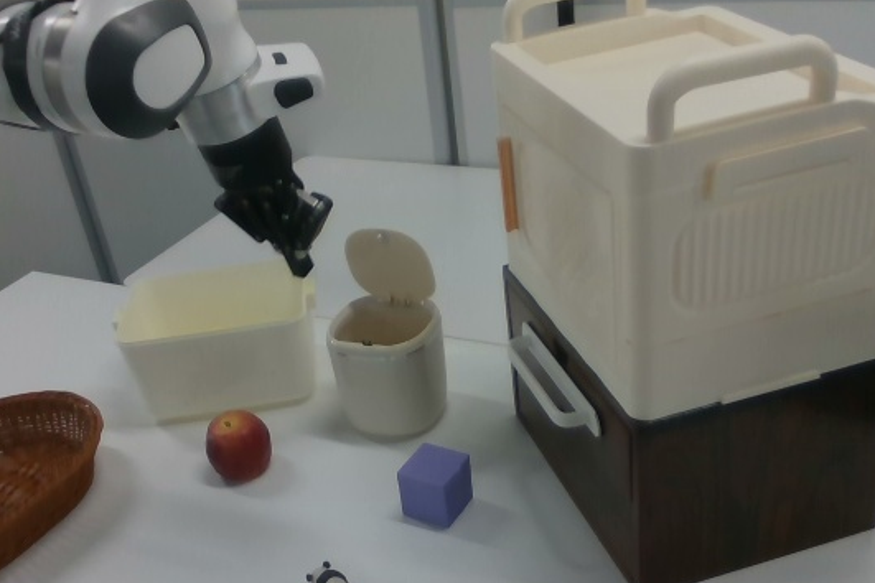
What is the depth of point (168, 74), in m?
0.730
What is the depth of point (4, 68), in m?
0.744
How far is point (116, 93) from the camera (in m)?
0.709
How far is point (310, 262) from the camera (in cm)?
98.2
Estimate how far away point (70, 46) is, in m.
0.705
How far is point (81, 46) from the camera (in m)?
0.700
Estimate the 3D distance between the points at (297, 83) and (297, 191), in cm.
10.5
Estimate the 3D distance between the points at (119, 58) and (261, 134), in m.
0.171
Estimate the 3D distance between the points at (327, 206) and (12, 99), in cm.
27.5
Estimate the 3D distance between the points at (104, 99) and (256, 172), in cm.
17.8
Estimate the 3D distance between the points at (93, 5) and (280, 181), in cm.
22.5
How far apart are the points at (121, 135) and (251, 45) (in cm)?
14.8
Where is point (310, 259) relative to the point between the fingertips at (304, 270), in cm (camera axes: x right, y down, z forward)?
0.8, -0.9, -1.7
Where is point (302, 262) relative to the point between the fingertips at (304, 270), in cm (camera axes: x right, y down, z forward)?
0.1, -0.5, -2.2
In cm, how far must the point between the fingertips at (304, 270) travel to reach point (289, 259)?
2.7
